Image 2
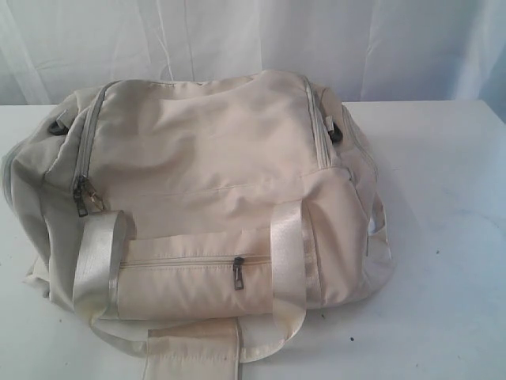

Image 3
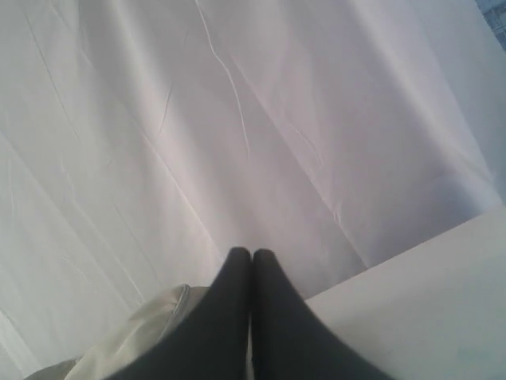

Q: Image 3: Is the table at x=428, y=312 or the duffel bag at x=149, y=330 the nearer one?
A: The duffel bag.
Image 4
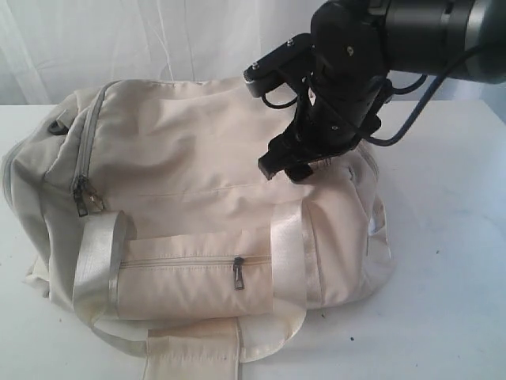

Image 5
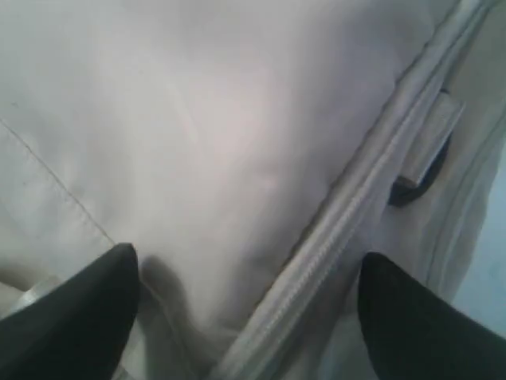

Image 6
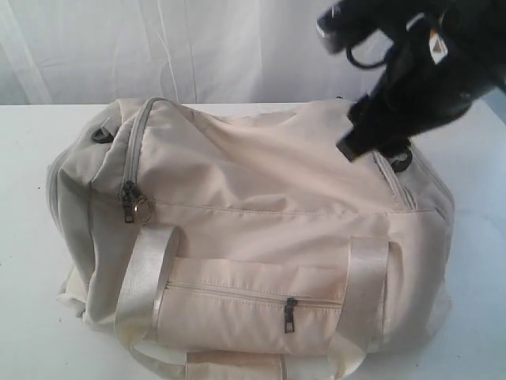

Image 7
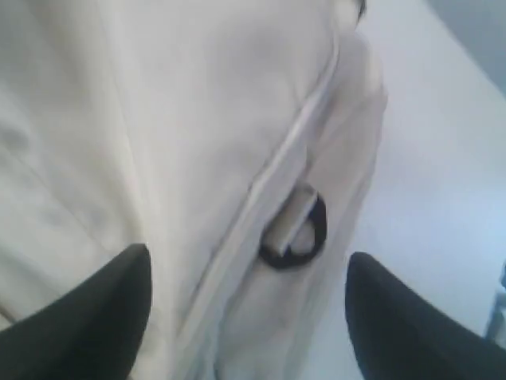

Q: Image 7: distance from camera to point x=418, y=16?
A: 500 mm.
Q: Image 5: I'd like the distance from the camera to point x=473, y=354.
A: 71 mm.
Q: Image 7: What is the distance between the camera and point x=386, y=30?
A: 478 mm.
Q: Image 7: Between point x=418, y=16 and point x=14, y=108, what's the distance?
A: 473 mm.
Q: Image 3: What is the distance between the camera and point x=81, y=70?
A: 816 mm.
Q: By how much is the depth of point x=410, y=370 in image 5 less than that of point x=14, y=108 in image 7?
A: 163 mm.
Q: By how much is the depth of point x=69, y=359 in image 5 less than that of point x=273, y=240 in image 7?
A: 140 mm.
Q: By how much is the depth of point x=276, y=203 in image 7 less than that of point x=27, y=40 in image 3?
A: 598 mm.
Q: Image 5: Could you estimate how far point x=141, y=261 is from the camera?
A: 129 mm.
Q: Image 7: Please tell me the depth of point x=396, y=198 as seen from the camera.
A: 475 mm.
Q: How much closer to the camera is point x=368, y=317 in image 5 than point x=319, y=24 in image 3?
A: 628 mm.
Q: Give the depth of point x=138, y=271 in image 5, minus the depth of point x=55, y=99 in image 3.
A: -711 mm.
